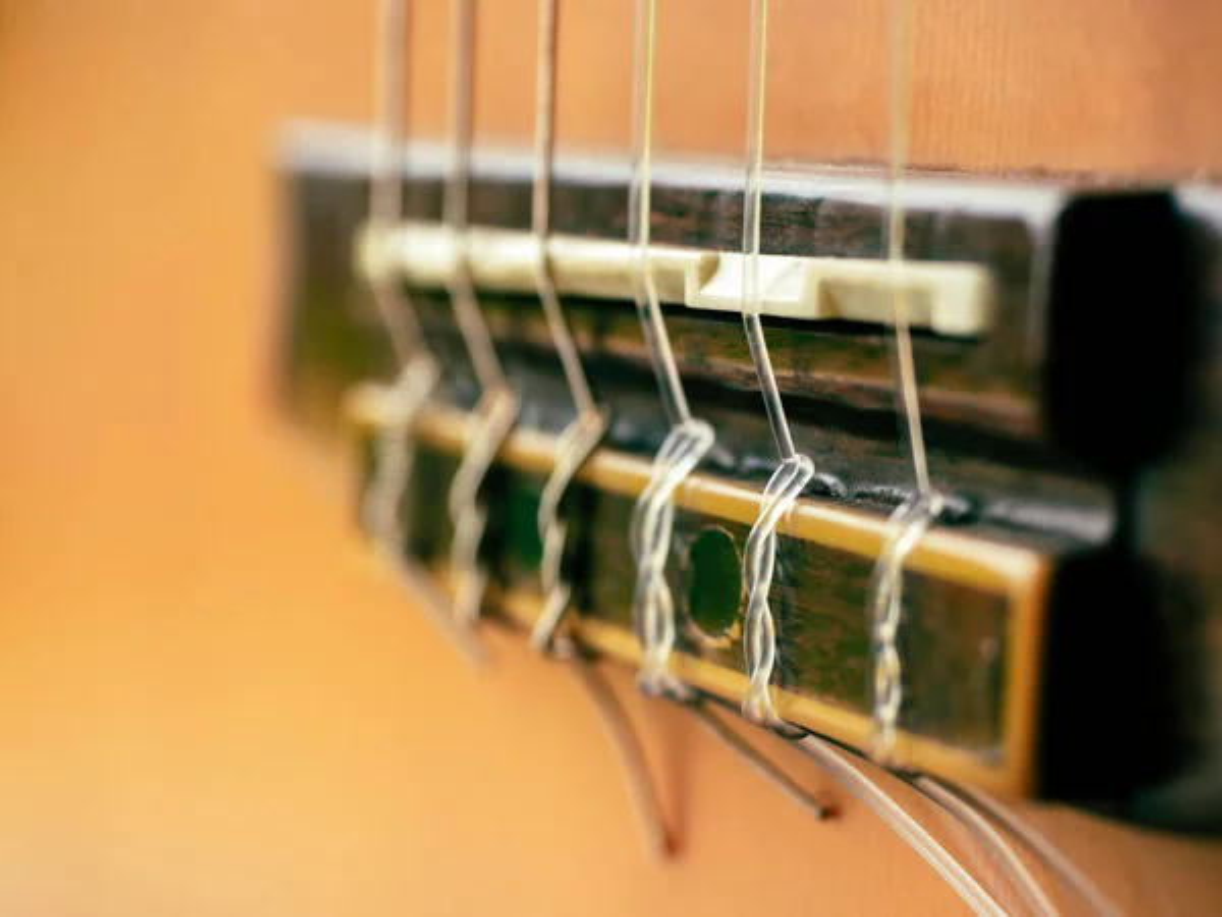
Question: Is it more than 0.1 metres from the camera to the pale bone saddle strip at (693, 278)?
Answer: Yes.

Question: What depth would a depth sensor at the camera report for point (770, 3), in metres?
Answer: About 0.208 metres.

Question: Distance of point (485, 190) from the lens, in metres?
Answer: About 0.249 metres.

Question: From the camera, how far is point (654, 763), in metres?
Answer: Maybe 0.239 metres.

